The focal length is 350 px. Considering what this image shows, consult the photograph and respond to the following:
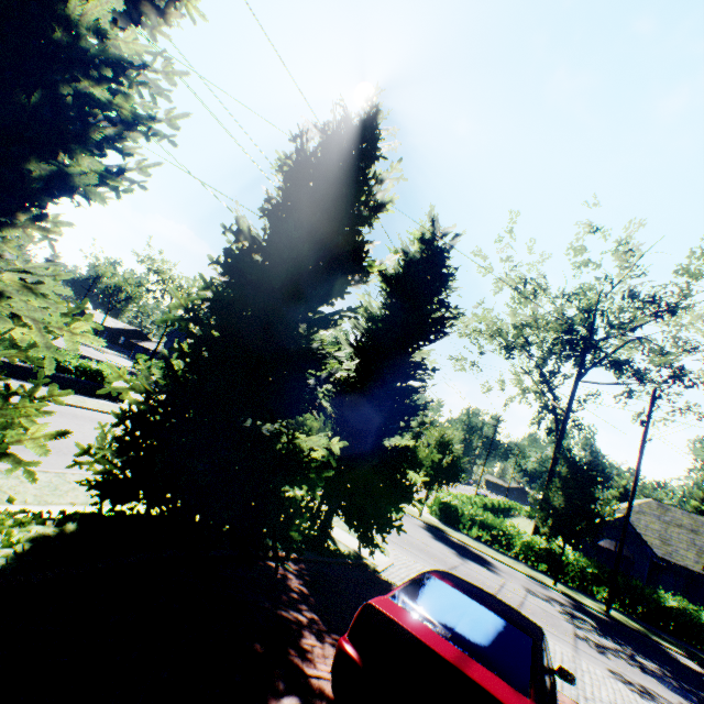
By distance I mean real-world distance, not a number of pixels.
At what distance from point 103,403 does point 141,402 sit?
16.2 meters

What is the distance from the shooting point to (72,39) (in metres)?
3.09

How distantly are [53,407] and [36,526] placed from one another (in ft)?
47.0

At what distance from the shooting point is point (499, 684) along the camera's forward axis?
302cm

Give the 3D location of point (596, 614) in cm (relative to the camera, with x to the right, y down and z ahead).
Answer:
(1185, 1271, 1705)

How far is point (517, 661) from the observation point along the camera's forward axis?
3.38 m

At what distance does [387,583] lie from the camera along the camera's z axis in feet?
34.7

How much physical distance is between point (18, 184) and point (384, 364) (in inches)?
374

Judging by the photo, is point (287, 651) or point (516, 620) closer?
point (516, 620)

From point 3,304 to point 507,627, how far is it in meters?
6.43

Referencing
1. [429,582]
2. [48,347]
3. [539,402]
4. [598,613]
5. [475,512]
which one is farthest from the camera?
[539,402]

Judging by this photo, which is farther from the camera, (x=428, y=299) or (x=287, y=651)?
(x=428, y=299)

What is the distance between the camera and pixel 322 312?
25.9 feet

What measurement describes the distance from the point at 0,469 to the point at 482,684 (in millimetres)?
10697

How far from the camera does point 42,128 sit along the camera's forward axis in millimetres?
3092

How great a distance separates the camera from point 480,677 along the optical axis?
9.80 ft

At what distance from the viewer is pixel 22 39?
116 inches

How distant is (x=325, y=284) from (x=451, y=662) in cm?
648

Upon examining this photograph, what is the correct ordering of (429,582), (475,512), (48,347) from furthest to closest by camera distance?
(475,512) > (429,582) > (48,347)

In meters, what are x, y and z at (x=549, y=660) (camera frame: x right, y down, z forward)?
(2.65, 4.14, 4.72)

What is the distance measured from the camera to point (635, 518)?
29.7 metres

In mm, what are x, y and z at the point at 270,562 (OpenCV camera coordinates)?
(-1672, 4299, 7184)

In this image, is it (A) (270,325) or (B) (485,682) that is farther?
(A) (270,325)
